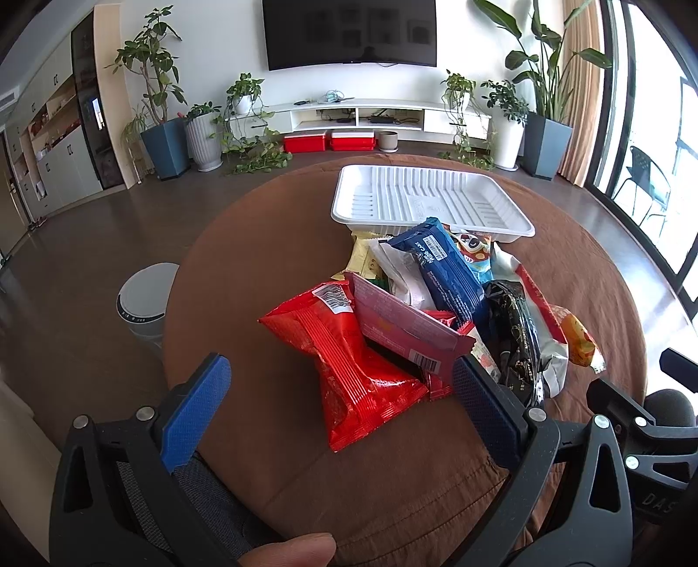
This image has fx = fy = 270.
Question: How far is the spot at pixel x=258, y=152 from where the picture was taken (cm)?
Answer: Close to 185.0 cm.

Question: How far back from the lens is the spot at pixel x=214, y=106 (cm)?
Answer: Close to 177.4 cm.

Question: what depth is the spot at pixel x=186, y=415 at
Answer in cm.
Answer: Roughly 6.7 cm.

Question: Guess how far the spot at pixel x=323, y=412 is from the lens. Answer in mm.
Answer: The camera is 181 mm from the spot at pixel x=323, y=412.

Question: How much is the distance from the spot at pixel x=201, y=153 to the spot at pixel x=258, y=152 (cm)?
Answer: Somewhere around 51.2 cm.

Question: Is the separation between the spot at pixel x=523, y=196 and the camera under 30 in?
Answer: yes

